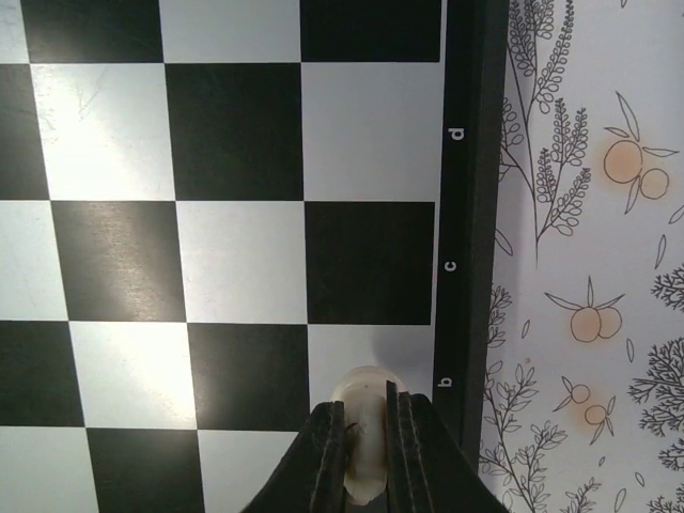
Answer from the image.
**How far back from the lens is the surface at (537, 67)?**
The surface at (537, 67) sits about 11.8 cm away.

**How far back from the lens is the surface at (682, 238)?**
The surface at (682, 238) sits about 12.4 cm away.

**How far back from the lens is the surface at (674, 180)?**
The surface at (674, 180) sits about 12.1 cm away.

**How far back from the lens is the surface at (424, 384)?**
The surface at (424, 384) sits about 12.1 cm away.

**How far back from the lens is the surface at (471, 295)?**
The surface at (471, 295) sits about 11.4 cm away.

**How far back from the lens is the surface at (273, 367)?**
The surface at (273, 367) sits about 12.3 cm away.

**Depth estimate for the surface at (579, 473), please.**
It's roughly 14.2 cm from the lens.

